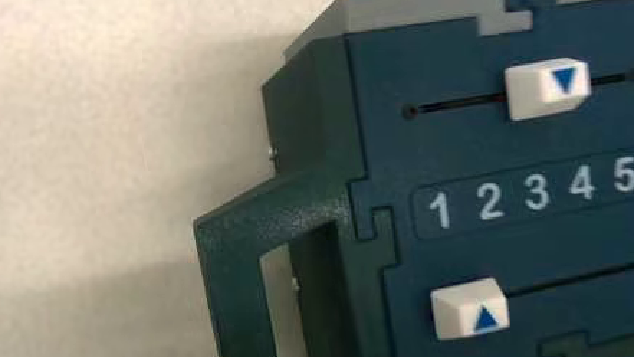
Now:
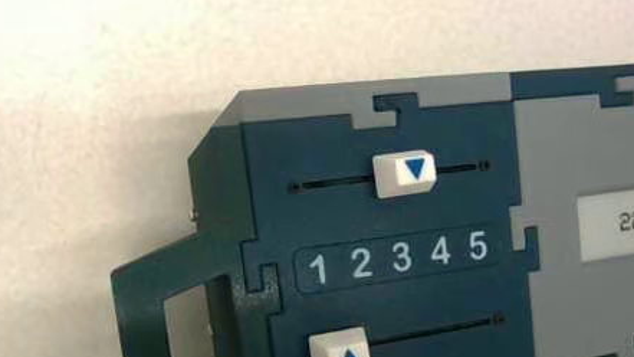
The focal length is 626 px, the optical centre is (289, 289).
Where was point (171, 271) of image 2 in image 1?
moved
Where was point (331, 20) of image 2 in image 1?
out of view
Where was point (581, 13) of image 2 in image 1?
out of view
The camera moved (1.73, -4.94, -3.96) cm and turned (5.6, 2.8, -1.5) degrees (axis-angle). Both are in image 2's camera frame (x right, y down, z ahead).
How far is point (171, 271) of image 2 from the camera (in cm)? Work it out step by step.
In image 1: it moved, so can't triangulate
Depth ~ 21.0 cm
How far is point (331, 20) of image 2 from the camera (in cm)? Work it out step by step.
In image 1: out of view, so can't triangulate
Depth ~ 29.7 cm
